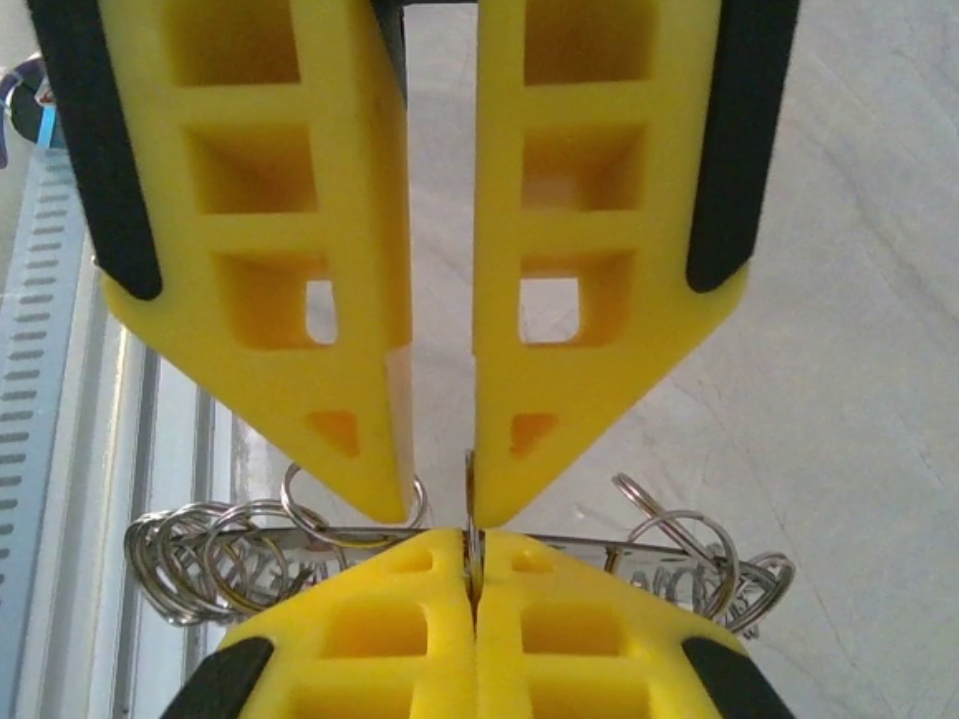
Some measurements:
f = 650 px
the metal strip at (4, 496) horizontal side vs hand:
Left.
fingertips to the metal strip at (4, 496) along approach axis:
0.172m.
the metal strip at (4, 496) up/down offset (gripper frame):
0.138m down.
